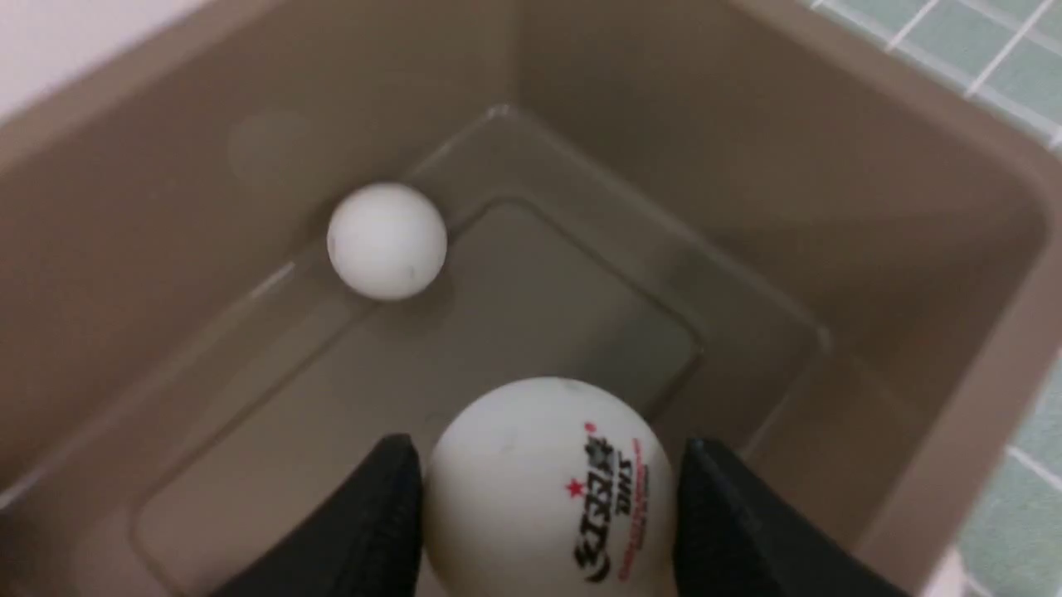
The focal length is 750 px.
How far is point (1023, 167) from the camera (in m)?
0.208
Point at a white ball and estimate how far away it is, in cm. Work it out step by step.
Position in the image: (385, 226)
Opposite edges: (327, 242), (446, 242)
Size in pixels = 446 - 327 = 119 px
Actual size ≈ 4.2 cm
Depth = focal length × actual size / size in pixels = 750 × 4.2 / 119 = 26.5 cm
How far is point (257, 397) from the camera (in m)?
0.264
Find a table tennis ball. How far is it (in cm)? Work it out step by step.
Position in the image: (548, 482)
Opposite edges: (425, 487), (672, 487)
Size in pixels = 672 - 425 = 247 px
Actual size ≈ 3.7 cm
Depth = focal length × actual size / size in pixels = 750 × 3.7 / 247 = 11.2 cm
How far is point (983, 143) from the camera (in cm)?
21.2
